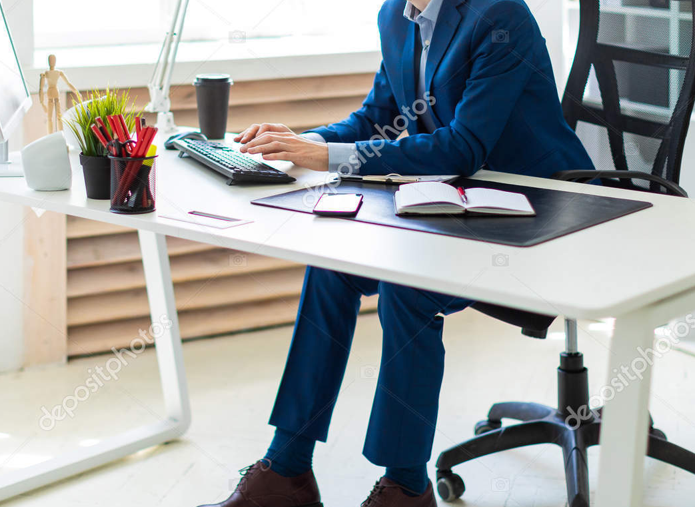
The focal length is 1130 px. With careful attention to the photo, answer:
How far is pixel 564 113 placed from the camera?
107 inches

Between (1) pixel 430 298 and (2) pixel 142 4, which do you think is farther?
(2) pixel 142 4

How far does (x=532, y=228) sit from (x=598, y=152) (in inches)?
37.2

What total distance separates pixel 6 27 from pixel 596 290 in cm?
151

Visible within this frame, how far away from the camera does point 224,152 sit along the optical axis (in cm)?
231

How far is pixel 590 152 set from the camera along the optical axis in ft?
8.85

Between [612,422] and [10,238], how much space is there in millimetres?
2221

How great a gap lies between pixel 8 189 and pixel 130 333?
140 cm

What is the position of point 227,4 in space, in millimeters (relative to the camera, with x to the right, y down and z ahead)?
(-409, -847, 3830)

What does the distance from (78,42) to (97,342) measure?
3.20 ft

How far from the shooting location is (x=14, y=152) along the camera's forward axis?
243cm

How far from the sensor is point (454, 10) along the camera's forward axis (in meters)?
2.26

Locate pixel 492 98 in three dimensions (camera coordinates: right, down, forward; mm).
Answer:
(276, -296, 2156)

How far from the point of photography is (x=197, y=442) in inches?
112

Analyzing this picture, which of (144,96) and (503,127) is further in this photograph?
(144,96)

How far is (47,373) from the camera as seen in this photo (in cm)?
331

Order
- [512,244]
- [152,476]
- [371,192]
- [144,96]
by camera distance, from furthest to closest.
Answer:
1. [144,96]
2. [152,476]
3. [371,192]
4. [512,244]

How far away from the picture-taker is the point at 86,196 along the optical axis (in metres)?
2.08

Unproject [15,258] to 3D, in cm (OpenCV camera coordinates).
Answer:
(-97, 2, 329)

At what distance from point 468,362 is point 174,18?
1.36 meters

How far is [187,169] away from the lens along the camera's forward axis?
2.29 metres

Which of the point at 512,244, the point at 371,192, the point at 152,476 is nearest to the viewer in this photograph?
the point at 512,244

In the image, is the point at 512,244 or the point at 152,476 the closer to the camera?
the point at 512,244
